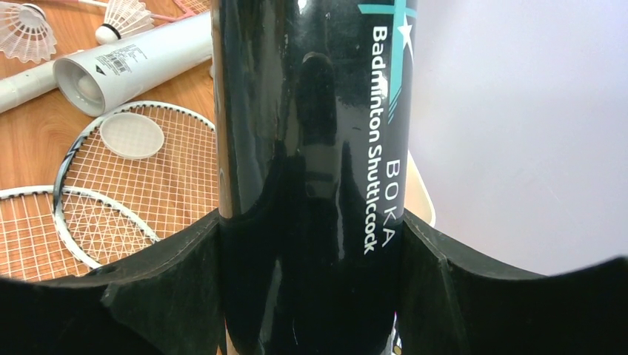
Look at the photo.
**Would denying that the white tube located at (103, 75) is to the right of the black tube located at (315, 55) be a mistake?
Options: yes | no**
no

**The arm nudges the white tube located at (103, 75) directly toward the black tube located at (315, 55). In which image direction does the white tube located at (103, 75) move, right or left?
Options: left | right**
right

